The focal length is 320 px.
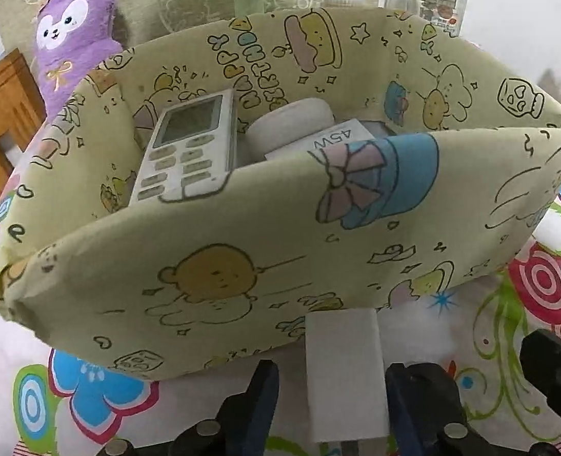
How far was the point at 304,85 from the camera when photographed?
0.625 feet

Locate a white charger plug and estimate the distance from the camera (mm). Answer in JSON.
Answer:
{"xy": [345, 379], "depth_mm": 90}

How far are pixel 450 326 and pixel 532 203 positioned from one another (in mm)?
72

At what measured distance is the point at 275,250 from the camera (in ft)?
0.22

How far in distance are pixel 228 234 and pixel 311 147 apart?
0.374ft

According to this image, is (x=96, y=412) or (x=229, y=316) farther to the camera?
(x=96, y=412)

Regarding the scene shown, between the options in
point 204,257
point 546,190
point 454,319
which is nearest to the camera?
point 204,257

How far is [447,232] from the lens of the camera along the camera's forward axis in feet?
0.27

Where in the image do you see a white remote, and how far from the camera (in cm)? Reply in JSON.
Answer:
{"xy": [186, 144], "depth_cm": 14.0}

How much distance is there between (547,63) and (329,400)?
0.85 metres

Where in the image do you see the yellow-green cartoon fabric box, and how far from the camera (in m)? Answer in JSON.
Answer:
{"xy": [222, 262], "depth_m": 0.064}

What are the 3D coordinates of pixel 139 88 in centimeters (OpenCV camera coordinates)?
(-8.6, -8.6, 16.3)

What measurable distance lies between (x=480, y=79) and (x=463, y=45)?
23mm

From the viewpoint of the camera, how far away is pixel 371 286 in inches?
3.94

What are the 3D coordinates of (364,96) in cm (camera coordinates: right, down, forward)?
(5.5, -9.6, 20.6)

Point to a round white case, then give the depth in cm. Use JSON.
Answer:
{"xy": [294, 121], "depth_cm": 16.9}

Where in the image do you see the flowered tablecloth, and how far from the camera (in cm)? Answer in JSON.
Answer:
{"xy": [555, 287], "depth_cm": 13.2}

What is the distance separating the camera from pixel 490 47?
462mm

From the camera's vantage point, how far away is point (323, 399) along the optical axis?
0.288ft

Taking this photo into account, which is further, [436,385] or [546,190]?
[436,385]

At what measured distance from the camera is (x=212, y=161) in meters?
0.13

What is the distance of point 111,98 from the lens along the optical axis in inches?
6.00
